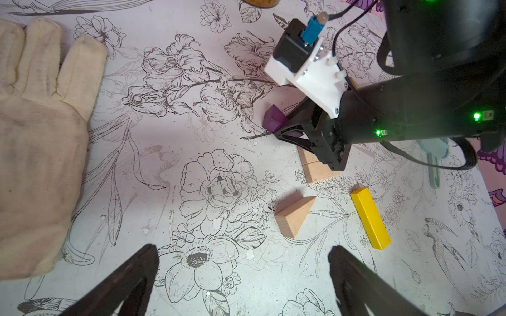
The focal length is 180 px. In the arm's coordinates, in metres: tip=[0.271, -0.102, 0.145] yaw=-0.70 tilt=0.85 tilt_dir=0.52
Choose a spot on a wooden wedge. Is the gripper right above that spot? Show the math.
Wooden wedge: pixel (294, 216)
Going straight down, the gripper lands at: (205, 234)
Error right in the picture ≈ 0.110 m
Error up in the picture ≈ 0.019 m
Picture right, in the arm's axes = (cos(yaw), sin(yaw)) = (cos(-0.70), sin(-0.70)) = (0.765, -0.644)
Picture up, in the arm's axes = (-sin(yaw), cos(yaw)) = (0.644, 0.765)
Move = error right × picture right + error up × picture up = 0.110 × (0.765, -0.644) + 0.019 × (0.644, 0.765) = (0.096, -0.056) m
New position = tip + move = (0.271, -0.102) + (0.096, -0.056) = (0.367, -0.158) m
Length of the move = √(0.096² + (-0.056)²) = 0.111 m
Lined up (within 0.02 m)? 0.111 ≥ 0.02, so no
